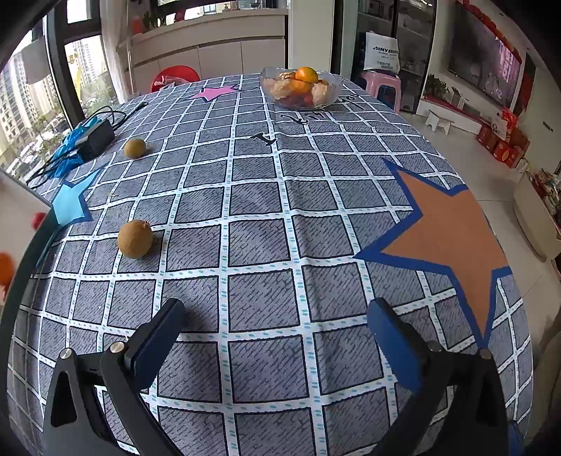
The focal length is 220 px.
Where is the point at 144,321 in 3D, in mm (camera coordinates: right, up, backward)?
(-77, -48, -103)

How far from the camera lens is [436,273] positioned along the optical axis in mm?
118

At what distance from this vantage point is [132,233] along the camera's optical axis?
0.379 ft

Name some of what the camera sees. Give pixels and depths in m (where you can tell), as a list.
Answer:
- glass bowl [270, 75]
- red chair [176, 72]: 0.849 m

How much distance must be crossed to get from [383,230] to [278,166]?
0.101 meters

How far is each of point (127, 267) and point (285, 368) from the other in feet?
0.394

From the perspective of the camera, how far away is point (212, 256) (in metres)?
0.129

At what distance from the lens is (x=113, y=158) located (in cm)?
21.2

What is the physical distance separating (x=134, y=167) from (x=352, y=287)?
9.57 inches

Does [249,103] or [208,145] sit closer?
[208,145]

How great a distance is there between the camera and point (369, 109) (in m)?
0.264

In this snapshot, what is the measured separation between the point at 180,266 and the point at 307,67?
0.326 m

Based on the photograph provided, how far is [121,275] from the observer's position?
0.120 meters

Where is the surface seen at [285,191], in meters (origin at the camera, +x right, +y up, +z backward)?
(0.008, 0.036, -0.160)

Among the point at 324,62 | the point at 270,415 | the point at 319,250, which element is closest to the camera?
the point at 270,415

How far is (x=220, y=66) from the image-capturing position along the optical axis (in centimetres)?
102.9

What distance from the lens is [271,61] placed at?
1056 mm

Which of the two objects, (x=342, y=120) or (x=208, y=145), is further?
(x=342, y=120)
